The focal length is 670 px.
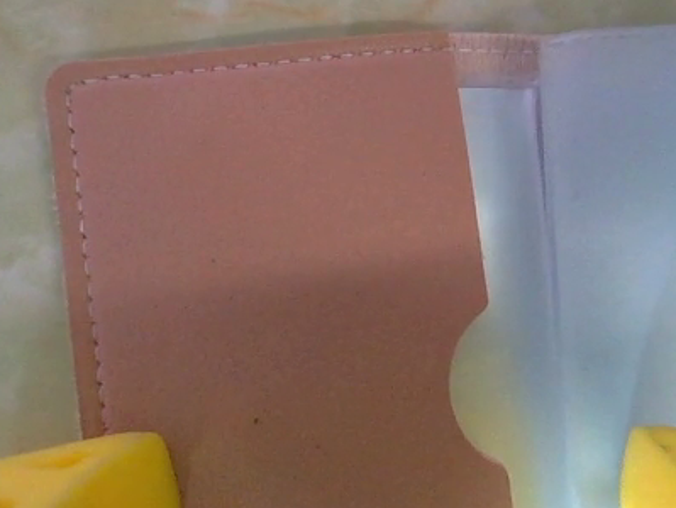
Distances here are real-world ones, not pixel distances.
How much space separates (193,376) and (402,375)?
1.21 inches

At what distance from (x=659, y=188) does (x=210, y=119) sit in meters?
0.073

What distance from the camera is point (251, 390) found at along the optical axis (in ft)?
0.329

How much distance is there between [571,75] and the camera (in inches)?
4.22

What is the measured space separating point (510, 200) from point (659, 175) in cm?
2.6

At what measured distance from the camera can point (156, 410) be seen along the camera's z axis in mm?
99

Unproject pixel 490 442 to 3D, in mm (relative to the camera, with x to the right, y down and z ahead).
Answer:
(24, 29, 103)

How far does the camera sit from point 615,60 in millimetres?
108

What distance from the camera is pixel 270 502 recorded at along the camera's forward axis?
0.100 metres

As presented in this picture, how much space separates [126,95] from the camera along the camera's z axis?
0.100m

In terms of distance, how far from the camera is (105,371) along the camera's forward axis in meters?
0.098

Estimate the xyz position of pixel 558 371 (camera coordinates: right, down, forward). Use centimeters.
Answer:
(3.5, 1.8, 10.4)

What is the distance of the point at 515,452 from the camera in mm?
103

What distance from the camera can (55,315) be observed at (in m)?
0.098

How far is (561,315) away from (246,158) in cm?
5.5

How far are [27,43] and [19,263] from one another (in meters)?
0.033

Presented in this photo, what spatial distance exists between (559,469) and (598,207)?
42mm

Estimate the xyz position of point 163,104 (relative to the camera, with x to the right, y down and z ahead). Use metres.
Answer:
(-0.026, -0.023, 0.100)
